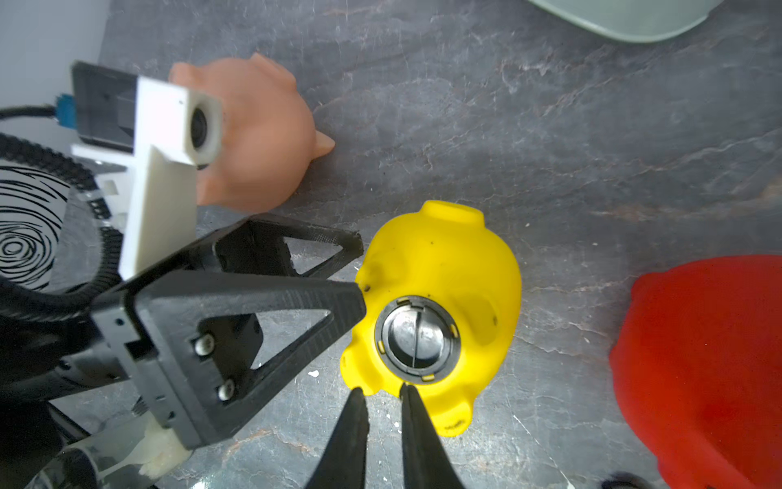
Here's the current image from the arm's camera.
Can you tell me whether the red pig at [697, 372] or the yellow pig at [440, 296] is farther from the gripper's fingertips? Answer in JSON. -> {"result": "red pig"}
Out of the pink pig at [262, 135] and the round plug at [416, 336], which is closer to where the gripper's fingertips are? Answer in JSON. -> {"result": "round plug"}
